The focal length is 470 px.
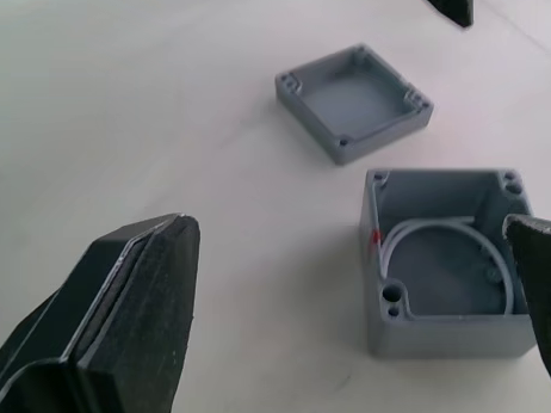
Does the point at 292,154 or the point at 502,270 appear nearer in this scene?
the point at 502,270

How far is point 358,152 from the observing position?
27.1 centimetres

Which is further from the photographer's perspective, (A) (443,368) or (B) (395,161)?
(B) (395,161)

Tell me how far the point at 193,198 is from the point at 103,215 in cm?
4.8

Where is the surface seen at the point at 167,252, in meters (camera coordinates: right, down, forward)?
(-0.018, 0.008, 0.082)

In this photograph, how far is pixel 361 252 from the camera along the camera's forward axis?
235 millimetres

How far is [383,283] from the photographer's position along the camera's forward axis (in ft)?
0.58

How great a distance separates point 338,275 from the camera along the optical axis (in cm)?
23.0

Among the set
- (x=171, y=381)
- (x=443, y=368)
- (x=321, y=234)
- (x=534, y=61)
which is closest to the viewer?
(x=171, y=381)

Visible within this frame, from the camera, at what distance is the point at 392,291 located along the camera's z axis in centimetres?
17.9

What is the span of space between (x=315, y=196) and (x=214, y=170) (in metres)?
0.06

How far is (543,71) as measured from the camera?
1.011 ft

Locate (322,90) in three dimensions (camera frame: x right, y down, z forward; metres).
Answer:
(0.031, -0.076, 0.304)

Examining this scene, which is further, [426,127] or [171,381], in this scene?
[426,127]

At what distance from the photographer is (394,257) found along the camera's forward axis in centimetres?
22.5

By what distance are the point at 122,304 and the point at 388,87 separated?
0.883ft

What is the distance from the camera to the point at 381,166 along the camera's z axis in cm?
27.0

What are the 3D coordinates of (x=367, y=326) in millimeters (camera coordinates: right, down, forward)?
(42, 54, 209)

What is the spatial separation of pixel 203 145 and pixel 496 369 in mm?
198

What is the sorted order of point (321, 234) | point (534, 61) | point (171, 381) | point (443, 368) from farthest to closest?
point (534, 61), point (321, 234), point (443, 368), point (171, 381)

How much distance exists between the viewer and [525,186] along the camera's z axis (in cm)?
25.2

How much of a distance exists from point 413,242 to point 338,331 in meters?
0.06
